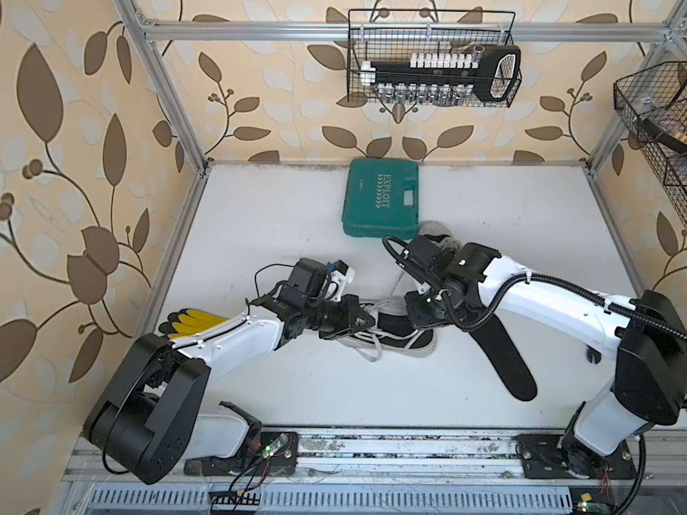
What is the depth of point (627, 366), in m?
0.439
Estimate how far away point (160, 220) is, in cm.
101.8
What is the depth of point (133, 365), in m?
0.453
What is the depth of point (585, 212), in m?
1.120
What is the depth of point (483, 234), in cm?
107.8
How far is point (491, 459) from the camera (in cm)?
76.3
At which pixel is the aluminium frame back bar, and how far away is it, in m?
(157, 30), 0.929 m
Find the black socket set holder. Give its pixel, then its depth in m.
(491, 73), 0.849 m
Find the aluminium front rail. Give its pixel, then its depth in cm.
(187, 489), 72.4 cm
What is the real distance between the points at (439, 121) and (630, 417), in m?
0.811
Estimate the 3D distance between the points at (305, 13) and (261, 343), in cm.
70.6
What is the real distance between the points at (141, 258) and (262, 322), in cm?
53.9
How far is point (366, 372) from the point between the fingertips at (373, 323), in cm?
10.7
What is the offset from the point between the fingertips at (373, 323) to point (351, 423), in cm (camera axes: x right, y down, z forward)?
-4.2, 17.8, -5.3
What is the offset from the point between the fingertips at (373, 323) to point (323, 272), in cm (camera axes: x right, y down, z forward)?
-8.8, -12.5, -12.3
